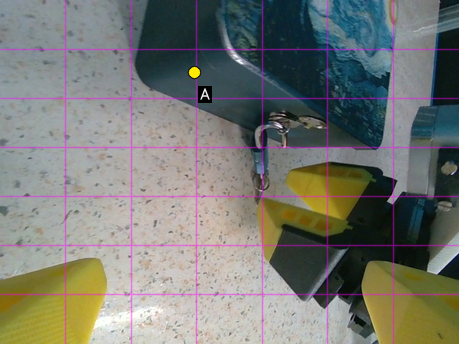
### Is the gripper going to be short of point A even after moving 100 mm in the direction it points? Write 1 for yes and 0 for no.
0

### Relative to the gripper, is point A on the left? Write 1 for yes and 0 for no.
1

